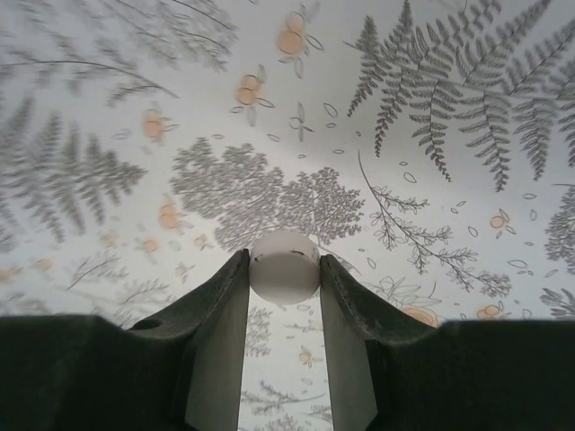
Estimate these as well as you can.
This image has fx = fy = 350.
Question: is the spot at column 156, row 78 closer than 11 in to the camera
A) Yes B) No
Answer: A)

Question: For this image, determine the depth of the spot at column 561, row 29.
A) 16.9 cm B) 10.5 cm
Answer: A)

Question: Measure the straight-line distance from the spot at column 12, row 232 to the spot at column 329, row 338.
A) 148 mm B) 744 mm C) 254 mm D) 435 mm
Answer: C)

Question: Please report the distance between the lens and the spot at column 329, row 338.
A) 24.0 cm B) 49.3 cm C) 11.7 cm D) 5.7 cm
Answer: C)

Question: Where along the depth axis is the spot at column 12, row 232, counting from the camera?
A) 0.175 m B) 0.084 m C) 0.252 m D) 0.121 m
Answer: C)

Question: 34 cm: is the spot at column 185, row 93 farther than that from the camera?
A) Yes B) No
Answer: B)

